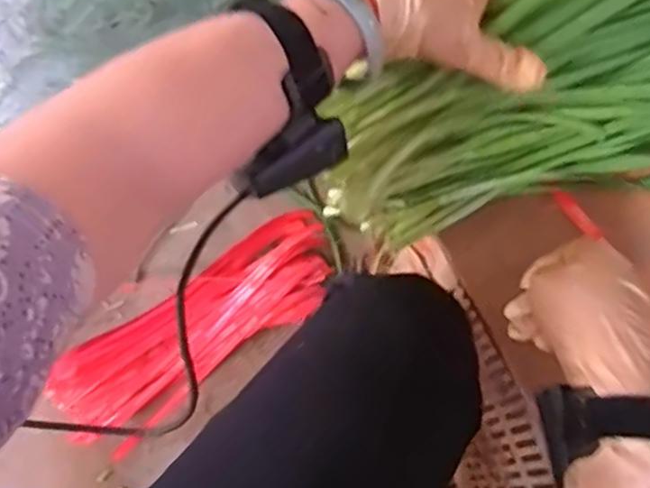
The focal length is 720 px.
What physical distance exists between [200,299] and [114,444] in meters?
0.203

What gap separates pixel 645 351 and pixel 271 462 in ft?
0.848

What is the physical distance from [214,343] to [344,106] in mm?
483

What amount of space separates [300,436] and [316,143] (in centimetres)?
20.9

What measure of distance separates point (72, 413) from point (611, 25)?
28.33 inches

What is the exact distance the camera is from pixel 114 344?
2.935ft

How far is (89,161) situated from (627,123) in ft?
1.232

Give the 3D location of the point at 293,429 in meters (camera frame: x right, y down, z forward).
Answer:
(-0.022, 0.131, 0.507)

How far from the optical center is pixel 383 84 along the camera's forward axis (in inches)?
19.25

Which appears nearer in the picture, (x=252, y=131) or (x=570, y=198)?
(x=252, y=131)

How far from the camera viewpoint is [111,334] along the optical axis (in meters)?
0.899

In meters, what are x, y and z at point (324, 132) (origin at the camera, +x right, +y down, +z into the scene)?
(-0.001, -0.067, 0.435)

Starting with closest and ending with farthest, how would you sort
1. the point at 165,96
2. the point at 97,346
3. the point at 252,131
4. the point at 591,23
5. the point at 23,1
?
the point at 165,96 → the point at 252,131 → the point at 591,23 → the point at 23,1 → the point at 97,346

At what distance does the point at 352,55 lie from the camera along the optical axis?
410 millimetres

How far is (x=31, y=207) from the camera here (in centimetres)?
27.4

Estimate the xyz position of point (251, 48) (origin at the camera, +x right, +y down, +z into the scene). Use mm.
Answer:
(-36, -95, 355)

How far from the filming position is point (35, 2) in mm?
703

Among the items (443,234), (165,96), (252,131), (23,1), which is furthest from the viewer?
(23,1)

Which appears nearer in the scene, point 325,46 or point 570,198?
point 325,46

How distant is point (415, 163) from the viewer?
493 millimetres

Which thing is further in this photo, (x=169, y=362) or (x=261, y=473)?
(x=169, y=362)

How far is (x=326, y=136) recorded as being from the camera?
0.437 m

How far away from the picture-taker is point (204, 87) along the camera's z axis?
0.343 m
